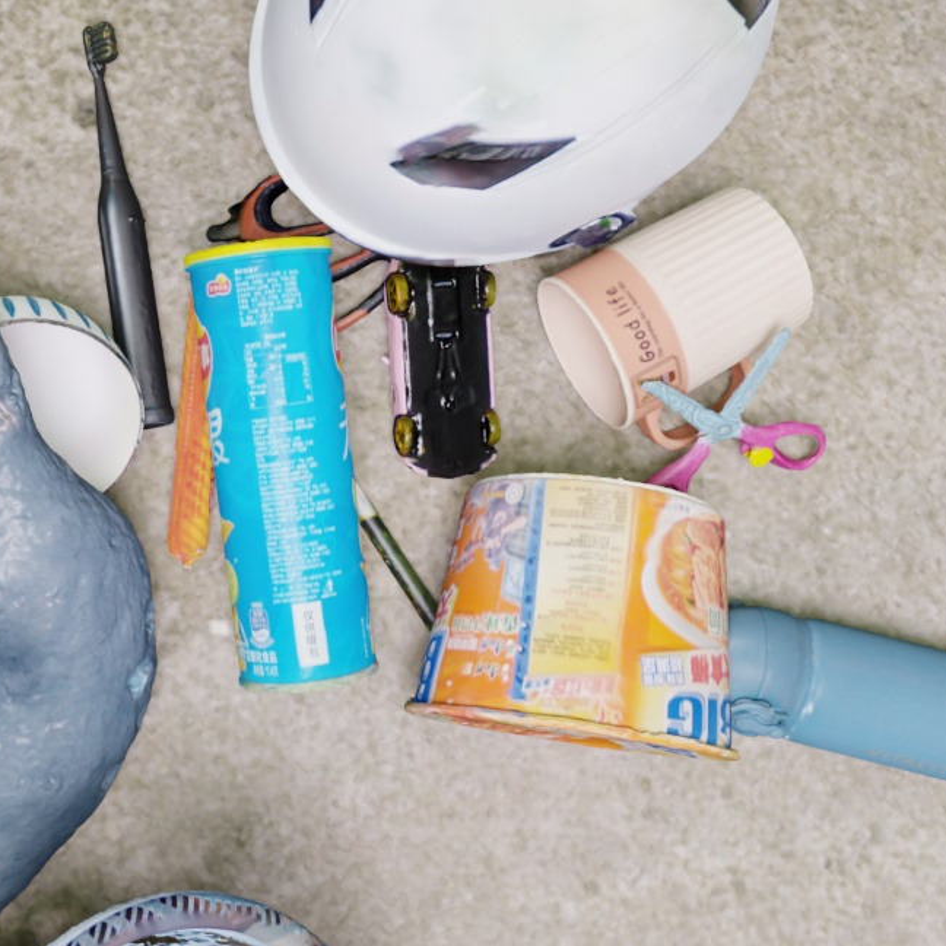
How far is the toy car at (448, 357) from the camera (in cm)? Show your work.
Edge pixels: (437, 266), (446, 478)
Actual size across the line of sight ≈ 10.8 cm
Size in pixels = √((446 − 437)² + (478 − 266)²) = 212 px
Focal length ≈ 1340 px
Depth = focal length × actual size ÷ size in pixels = 1340 × 10.8 ÷ 212 = 68.3 cm
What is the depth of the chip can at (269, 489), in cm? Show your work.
Edge pixels: (251, 241), (303, 688)
Actual size across the line of sight ≈ 21.7 cm
Size in pixels = √((303 − 251)² + (688 − 241)²) = 450 px
Depth = focal length × actual size ÷ size in pixels = 1340 × 21.7 ÷ 450 = 64.6 cm
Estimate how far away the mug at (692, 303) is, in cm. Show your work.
Edge pixels: (571, 385), (807, 261)
Actual size across the line of sight ≈ 13.3 cm
Size in pixels = √((807 − 571)² + (385 − 261)²) = 267 px
Depth = focal length × actual size ÷ size in pixels = 1340 × 13.3 ÷ 267 = 66.7 cm
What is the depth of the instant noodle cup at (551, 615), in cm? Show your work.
Edge pixels: (406, 706), (729, 703)
Actual size across the line of sight ≈ 15.0 cm
Size in pixels = √((729 − 406)² + (706 − 703)²) = 323 px
Depth = focal length × actual size ÷ size in pixels = 1340 × 15.0 ÷ 323 = 62.2 cm
